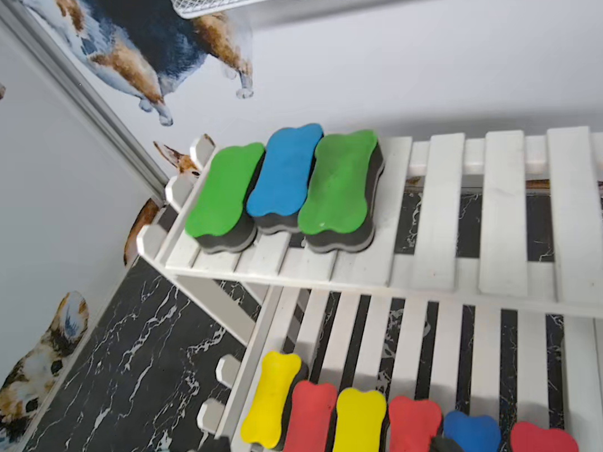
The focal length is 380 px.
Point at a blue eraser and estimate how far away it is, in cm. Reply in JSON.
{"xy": [277, 197], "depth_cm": 21.6}
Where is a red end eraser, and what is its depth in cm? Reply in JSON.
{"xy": [415, 416], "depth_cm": 26.7}
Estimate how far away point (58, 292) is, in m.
0.651
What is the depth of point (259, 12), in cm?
46.1
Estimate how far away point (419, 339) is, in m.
0.318
